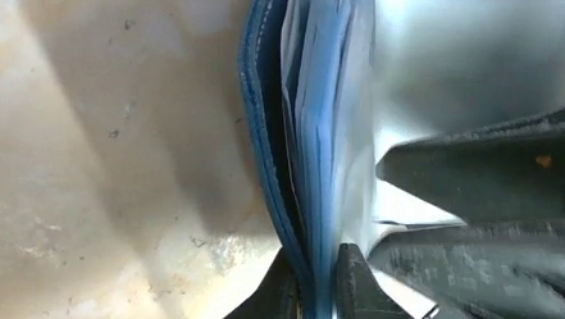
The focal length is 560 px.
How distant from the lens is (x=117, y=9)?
120 mm

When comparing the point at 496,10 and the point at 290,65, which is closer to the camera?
the point at 290,65

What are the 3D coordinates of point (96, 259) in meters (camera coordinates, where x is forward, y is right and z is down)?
(0.148, -0.048, 0.026)

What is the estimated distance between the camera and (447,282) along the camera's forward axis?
0.132 m

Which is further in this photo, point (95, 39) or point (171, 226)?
point (171, 226)

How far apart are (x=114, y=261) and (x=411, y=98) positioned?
99 mm

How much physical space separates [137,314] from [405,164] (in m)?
0.091

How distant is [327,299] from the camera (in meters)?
0.128

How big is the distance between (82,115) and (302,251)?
2.26 inches

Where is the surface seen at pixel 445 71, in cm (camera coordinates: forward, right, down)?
(16.4, 4.9, -2.6)

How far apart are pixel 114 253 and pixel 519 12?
0.127 m

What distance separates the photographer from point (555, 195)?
154mm

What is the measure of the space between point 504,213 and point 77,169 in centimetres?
11.9

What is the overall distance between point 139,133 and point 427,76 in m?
0.086

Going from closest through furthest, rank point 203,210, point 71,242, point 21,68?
point 21,68
point 71,242
point 203,210

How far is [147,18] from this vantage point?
0.410 feet

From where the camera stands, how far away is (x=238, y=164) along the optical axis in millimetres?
165

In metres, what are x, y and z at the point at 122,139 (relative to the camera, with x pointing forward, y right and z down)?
(0.135, -0.038, -0.005)

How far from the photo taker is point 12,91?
11.4 centimetres

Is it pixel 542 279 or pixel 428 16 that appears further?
pixel 428 16

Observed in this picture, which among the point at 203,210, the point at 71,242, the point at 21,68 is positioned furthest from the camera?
the point at 203,210

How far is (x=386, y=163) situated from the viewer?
0.517 ft

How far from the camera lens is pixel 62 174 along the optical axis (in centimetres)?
13.0
